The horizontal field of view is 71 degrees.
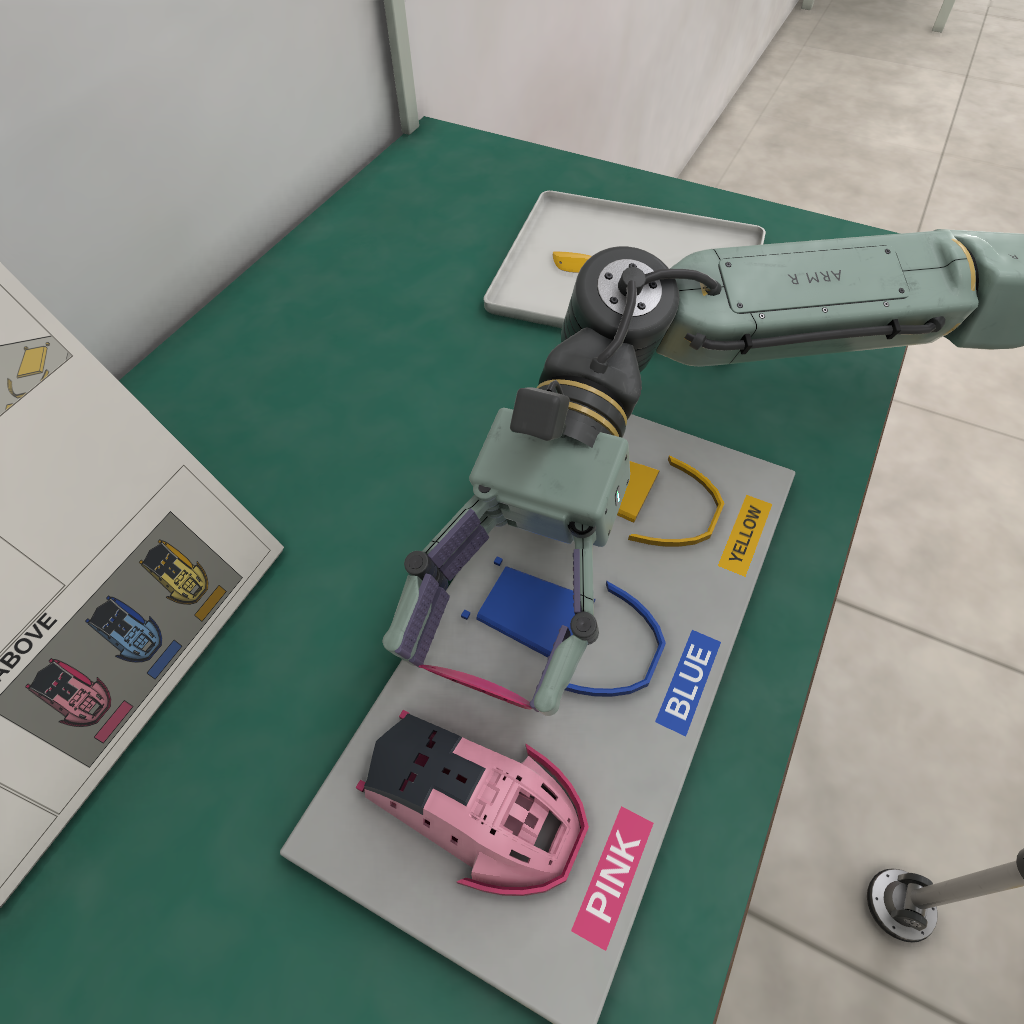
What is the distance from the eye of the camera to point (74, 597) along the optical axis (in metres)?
0.420

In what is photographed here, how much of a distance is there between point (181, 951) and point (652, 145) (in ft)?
6.603

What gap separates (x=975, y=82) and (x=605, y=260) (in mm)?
3040

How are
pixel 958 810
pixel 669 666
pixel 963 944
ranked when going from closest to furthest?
pixel 669 666 → pixel 963 944 → pixel 958 810

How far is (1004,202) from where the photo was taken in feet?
7.104

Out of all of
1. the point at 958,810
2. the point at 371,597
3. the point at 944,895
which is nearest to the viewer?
the point at 371,597

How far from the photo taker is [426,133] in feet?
2.893

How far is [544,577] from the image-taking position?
1.645ft

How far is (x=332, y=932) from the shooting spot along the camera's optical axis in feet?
1.276

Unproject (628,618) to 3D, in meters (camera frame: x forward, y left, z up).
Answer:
(0.482, -0.078, -0.072)

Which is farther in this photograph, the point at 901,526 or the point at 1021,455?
the point at 1021,455

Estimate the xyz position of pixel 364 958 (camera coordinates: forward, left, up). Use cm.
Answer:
(38.2, 7.9, -23.8)

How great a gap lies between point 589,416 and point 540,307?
0.950ft

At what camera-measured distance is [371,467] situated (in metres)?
0.577

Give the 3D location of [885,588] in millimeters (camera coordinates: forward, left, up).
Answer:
(1409, -735, -150)

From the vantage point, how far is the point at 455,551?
0.442m

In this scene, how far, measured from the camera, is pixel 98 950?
0.386 m

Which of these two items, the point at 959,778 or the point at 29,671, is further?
the point at 959,778

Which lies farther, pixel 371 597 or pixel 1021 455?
pixel 1021 455

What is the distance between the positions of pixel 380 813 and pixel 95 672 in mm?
191

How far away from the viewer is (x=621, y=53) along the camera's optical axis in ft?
4.799

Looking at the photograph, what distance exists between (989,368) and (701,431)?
5.151ft

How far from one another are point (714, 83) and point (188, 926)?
2.576 meters
